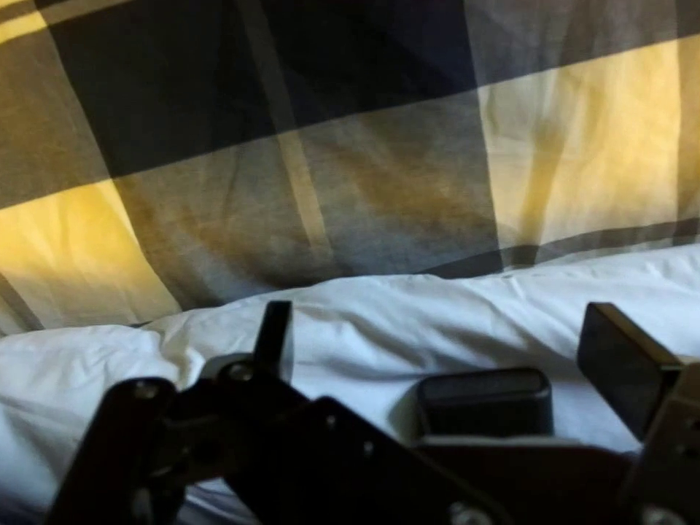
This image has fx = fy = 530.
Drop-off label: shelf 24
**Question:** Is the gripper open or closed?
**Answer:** Open

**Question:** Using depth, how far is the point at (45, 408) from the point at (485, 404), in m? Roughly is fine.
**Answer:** 0.18 m

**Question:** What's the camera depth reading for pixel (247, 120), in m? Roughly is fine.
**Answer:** 0.21 m

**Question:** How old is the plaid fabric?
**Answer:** The photo doesn't show how old the plaid fabric is.

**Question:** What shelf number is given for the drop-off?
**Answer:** The drop-off is shelf 24.

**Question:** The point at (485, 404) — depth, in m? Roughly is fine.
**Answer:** 0.21 m

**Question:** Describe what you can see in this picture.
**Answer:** Plaid fabric in yellow, grey and dark tones fills the top of the view, with wrinkled white fabric below it. Black gripper parts stretch across the bottom, and a dark object with rounded corners is seen between the jaws.

